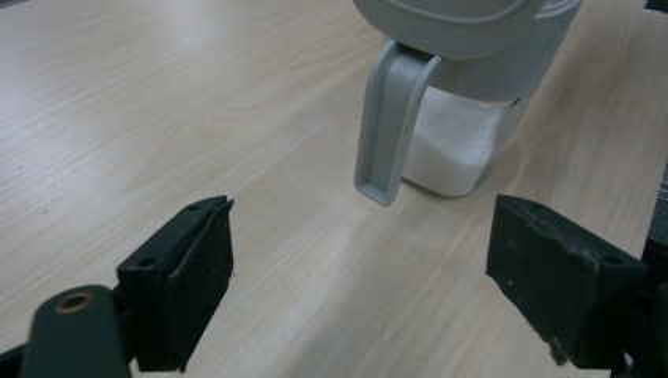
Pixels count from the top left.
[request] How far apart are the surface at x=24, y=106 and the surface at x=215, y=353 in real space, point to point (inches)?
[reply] 9.8 in
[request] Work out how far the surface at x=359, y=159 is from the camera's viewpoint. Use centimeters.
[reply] 15.8 cm
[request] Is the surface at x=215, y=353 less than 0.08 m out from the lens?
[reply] no
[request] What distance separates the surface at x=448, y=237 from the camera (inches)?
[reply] 7.2 in
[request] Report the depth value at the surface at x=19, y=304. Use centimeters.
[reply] 15.8 cm
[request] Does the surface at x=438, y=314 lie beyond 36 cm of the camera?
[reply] no
